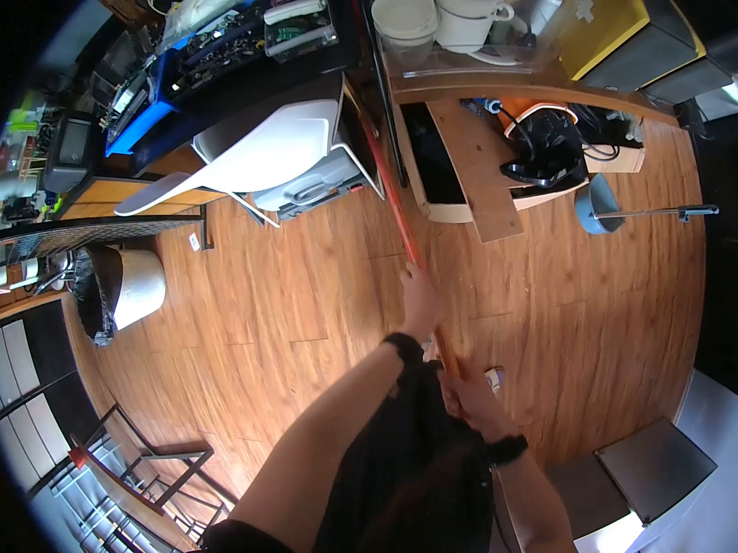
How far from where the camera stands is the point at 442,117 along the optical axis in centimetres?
60.2

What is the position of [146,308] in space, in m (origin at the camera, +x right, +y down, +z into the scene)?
(-1.316, 0.165, 1.272)

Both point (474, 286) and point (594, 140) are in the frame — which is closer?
point (594, 140)

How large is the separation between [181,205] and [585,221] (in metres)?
1.71

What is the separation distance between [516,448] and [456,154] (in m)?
0.60

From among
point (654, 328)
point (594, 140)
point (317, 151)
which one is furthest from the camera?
point (654, 328)

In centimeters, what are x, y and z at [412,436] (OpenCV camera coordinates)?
(7.4, 29.6, 45.9)

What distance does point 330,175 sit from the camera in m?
0.84

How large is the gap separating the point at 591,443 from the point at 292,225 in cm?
190.8

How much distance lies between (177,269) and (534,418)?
195.7cm

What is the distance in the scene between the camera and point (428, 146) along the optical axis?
90.1 centimetres

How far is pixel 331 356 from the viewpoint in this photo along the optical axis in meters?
1.20

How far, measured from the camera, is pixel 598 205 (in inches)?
34.55

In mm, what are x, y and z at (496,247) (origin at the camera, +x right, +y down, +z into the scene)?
(492, -118, 1019)

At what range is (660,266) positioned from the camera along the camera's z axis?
85.8 centimetres

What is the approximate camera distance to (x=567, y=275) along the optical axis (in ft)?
3.22

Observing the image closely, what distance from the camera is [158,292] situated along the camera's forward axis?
4.194ft

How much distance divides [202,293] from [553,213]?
164.3 centimetres

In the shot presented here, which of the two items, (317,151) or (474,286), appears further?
(474,286)

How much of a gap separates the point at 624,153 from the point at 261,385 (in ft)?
6.16

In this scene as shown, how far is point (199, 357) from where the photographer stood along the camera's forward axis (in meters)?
1.33

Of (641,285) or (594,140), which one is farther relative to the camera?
(641,285)

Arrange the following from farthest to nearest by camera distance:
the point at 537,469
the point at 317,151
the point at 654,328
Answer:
the point at 654,328
the point at 317,151
the point at 537,469
